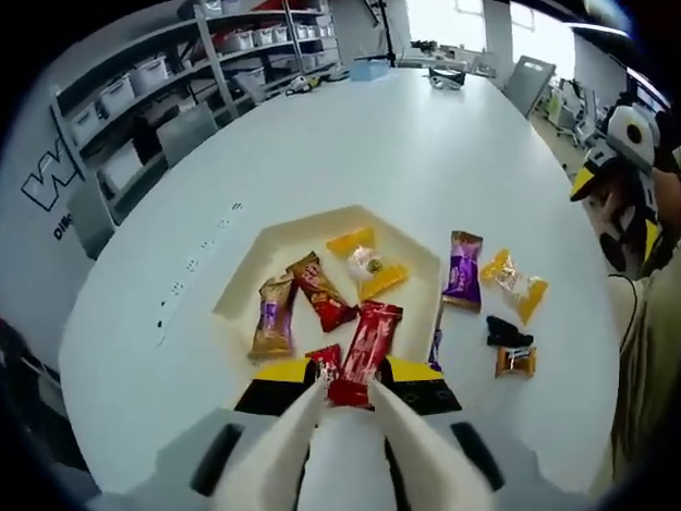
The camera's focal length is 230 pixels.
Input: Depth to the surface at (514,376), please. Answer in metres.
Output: Its depth is about 0.134 metres.
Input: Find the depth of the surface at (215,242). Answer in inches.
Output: About 12.1 inches from the camera.
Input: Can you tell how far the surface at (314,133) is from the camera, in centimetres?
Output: Estimated at 48.7 centimetres.
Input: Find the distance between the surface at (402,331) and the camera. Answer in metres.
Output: The depth is 0.180 metres.
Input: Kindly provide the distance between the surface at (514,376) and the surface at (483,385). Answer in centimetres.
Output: Just about 3.3 centimetres.
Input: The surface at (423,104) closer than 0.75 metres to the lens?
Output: yes
